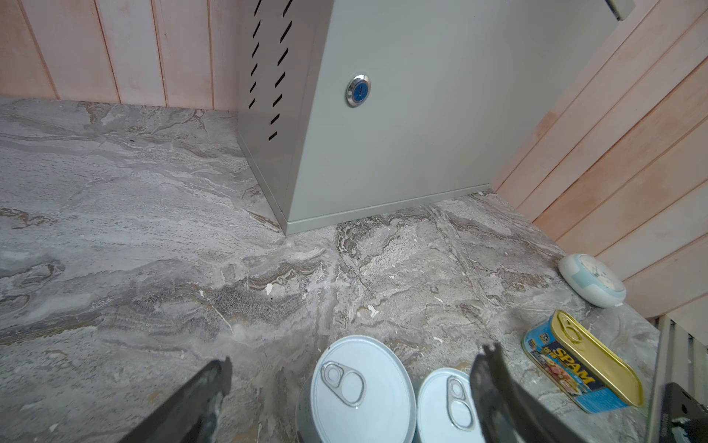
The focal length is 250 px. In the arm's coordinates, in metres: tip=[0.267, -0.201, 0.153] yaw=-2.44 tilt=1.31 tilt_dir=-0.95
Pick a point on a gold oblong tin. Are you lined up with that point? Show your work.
Gold oblong tin: pixel (618, 375)
Spot straight below the gripper: below the image
Offset right in the image: about 0.349 m
Offset up in the image: about 0.061 m
Image right, in the arm's axes = (cos(yaw), sin(yaw)) = (cos(-2.44), sin(-2.44)) = (-0.764, -0.645)
Image up, in the arm's axes = (-sin(yaw), cos(yaw)) = (0.645, -0.764)
Move = offset right * image right + offset up * image up = 0.349 * (-0.764, -0.645) + 0.061 * (0.645, -0.764) = (-0.227, -0.272) m
Goal = tip + move = (0.267, -0.201) + (-0.227, -0.272) = (0.040, -0.473) m
Distance to move = sqrt((-0.227)^2 + (-0.272)^2) = 0.354 m
Lined up (within 0.02 m)? 0.354 >= 0.02, so no
